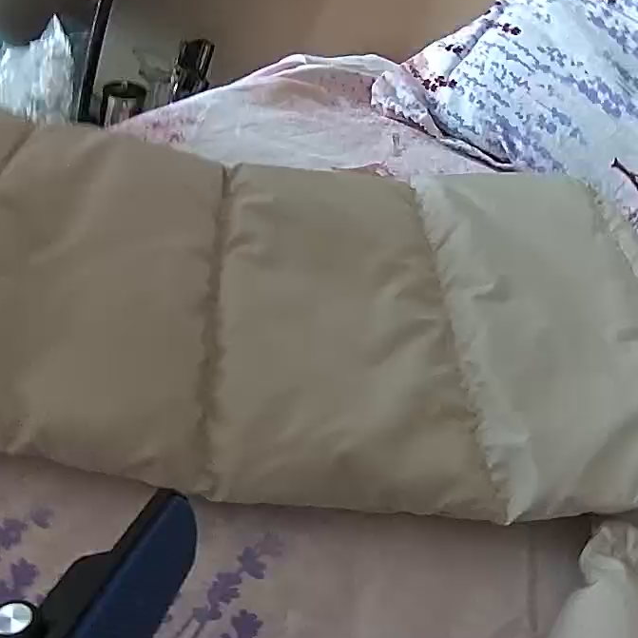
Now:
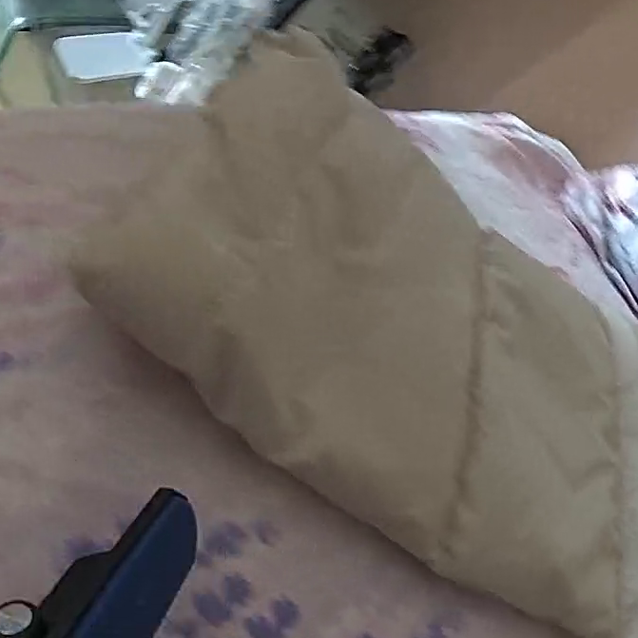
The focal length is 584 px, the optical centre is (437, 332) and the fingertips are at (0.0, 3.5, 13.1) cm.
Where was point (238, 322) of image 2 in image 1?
out of view
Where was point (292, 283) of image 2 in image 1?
out of view
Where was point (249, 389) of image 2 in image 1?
out of view
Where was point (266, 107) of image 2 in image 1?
out of view
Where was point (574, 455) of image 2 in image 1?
[368, 331]
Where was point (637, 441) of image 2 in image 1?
[463, 288]
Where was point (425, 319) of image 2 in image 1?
[137, 274]
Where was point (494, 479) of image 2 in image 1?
[249, 389]
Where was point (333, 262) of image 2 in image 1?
[19, 269]
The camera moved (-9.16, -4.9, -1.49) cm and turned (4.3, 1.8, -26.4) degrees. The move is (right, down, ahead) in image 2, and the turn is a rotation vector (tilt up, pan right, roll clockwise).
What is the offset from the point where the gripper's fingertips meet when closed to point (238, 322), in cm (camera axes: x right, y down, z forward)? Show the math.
Same point in image 1: out of view, so can't triangulate
Depth ≈ 13.5 cm
Right of the camera ≈ -4.8 cm
Down from the camera ≈ -0.2 cm
Offset = (right, down, depth) - fingertips = (-4.8, -0.2, 13.5) - (0.0, 3.5, 13.1) = (-4.8, -3.7, 0.4) cm
If I closed now, would that point be between the fingertips? no
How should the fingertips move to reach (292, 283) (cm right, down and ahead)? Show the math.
Same point in image 1: out of view, so can't triangulate
Depth ≈ 15.3 cm
Right of the camera = (x - centre x) · depth / focal length = (292 - 437) · 15.3 / 584 = -3.8 cm
Down from the camera = (y - centre y) · depth / focal length = (283 - 332) · 15.3 / 584 = -1.3 cm
Offset = (right, down, depth) - fingertips = (-3.8, -1.3, 15.3) - (0.0, 3.5, 13.1) = (-3.8, -4.8, 2.2) cm
If I closed now, would that point be between the fingertips? no
